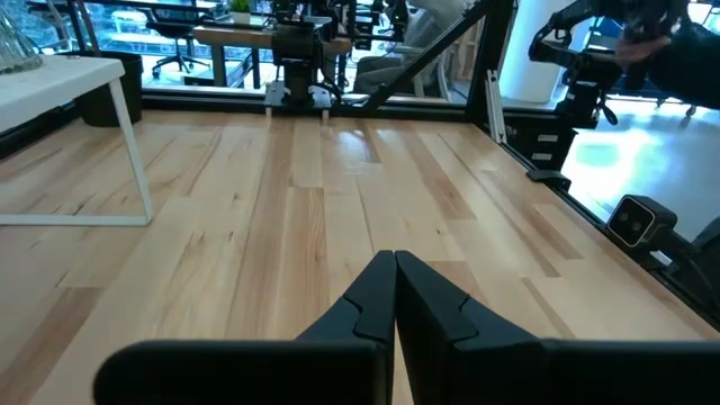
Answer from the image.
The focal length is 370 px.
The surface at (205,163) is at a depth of 52.1 centimeters.
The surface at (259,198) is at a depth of 44.8 centimeters.
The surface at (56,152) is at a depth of 51.7 centimeters.
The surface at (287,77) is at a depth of 70.2 centimeters.
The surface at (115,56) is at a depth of 62.1 centimeters.
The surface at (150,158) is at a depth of 52.2 centimeters.
